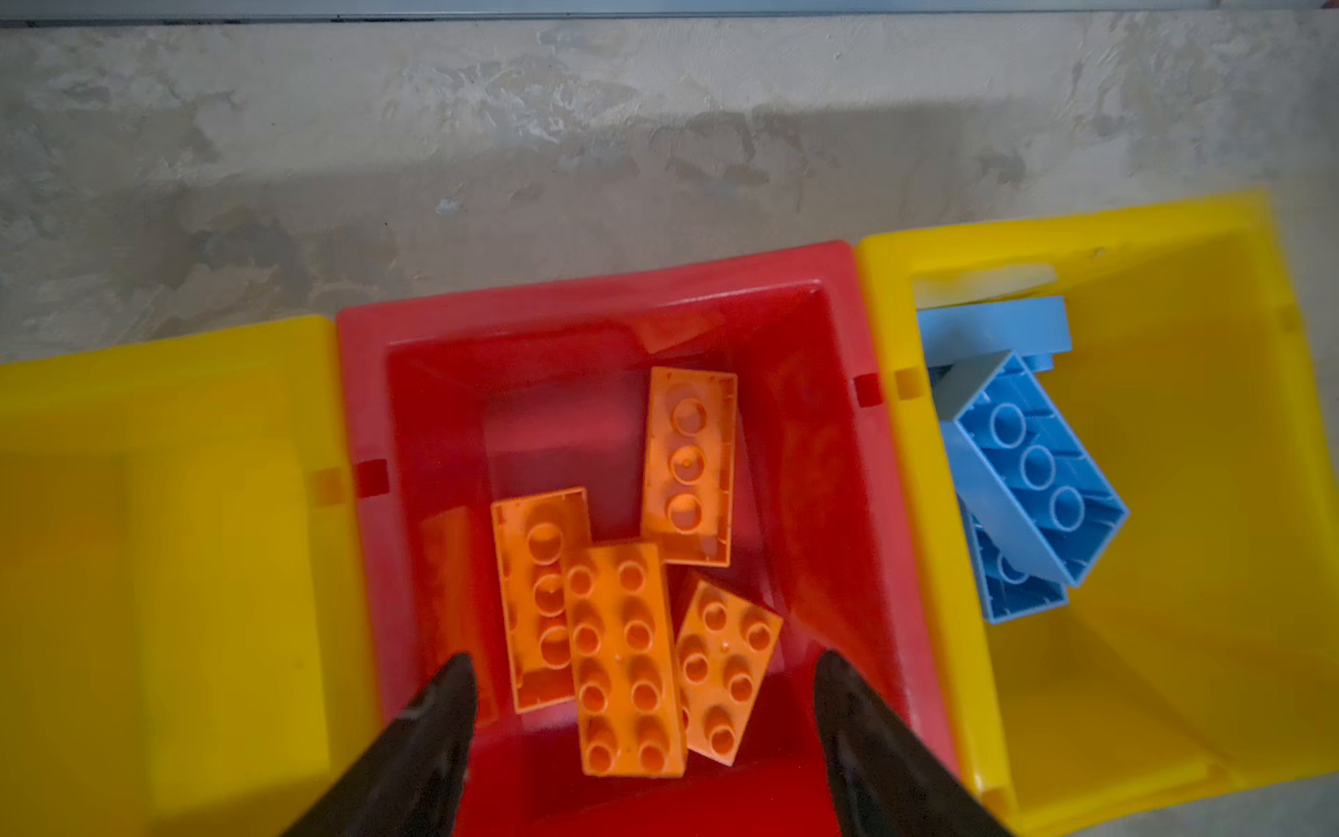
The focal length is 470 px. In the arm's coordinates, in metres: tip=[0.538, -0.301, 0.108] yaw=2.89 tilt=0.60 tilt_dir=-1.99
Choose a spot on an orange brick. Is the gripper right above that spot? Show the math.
Orange brick: at (616, 577)
Spot straight below the gripper: (622, 604)
Offset right in the image ≈ -0.002 m
Offset up in the image ≈ 0.008 m
Image right, in the arm's axes = (cos(yaw), sin(yaw)) = (cos(2.89), sin(2.89)) = (-0.969, 0.249)
Image up, in the arm's axes = (-sin(yaw), cos(yaw)) = (-0.249, -0.969)
Move = offset right · image right + offset up · image up = -0.002 · (-0.969, 0.249) + 0.008 · (-0.249, -0.969) = (0.000, -0.008) m
New position = tip + move = (0.538, -0.301) + (0.000, -0.008) = (0.538, -0.309) m
Distance to move = √(0.000² + (-0.008)²) = 0.008 m
Lined up (within 0.02 m)? 0.008 < 0.02, so yes
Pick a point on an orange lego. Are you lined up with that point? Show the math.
Orange lego: at (690, 416)
Spot straight below the gripper: (622, 604)
Offset right in the image ≈ 0.027 m
Offset up in the image ≈ 0.055 m
Image right, in the arm's axes = (cos(yaw), sin(yaw)) = (cos(2.89), sin(2.89)) = (-0.969, 0.249)
Image up, in the arm's axes = (-sin(yaw), cos(yaw)) = (-0.249, -0.969)
Move = offset right · image right + offset up · image up = 0.027 · (-0.969, 0.249) + 0.055 · (-0.249, -0.969) = (-0.040, -0.047) m
New position = tip + move = (0.538, -0.301) + (-0.040, -0.047) = (0.498, -0.348) m
Distance to move = √((-0.040)² + (-0.047)²) = 0.062 m
Lined up (within 0.02 m)? 0.062 ≥ 0.02, so no
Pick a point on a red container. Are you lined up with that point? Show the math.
Red container: at (490, 408)
Spot straight below the gripper: (622, 604)
Offset right in the image ≈ -0.046 m
Offset up in the image ≈ 0.059 m
Image right, in the arm's axes = (cos(yaw), sin(yaw)) = (cos(2.89), sin(2.89)) = (-0.969, 0.249)
Image up, in the arm's axes = (-sin(yaw), cos(yaw)) = (-0.249, -0.969)
Move = offset right · image right + offset up · image up = -0.046 · (-0.969, 0.249) + 0.059 · (-0.249, -0.969) = (0.030, -0.069) m
New position = tip + move = (0.538, -0.301) + (0.030, -0.069) = (0.568, -0.370) m
Distance to move = √(0.030² + (-0.069)²) = 0.075 m
Lined up (within 0.02 m)? 0.075 ≥ 0.02, so no
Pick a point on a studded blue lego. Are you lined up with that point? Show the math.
Studded blue lego: at (1039, 495)
Spot straight below the gripper: (622, 604)
Offset right in the image ≈ 0.132 m
Offset up in the image ≈ 0.030 m
Image right, in the arm's axes = (cos(yaw), sin(yaw)) = (cos(2.89), sin(2.89)) = (-0.969, 0.249)
Image up, in the arm's axes = (-sin(yaw), cos(yaw)) = (-0.249, -0.969)
Move = offset right · image right + offset up · image up = 0.132 · (-0.969, 0.249) + 0.030 · (-0.249, -0.969) = (-0.135, 0.004) m
New position = tip + move = (0.538, -0.301) + (-0.135, 0.004) = (0.403, -0.297) m
Distance to move = √((-0.135)² + 0.004²) = 0.135 m
Lined up (within 0.02 m)? 0.135 ≥ 0.02, so no
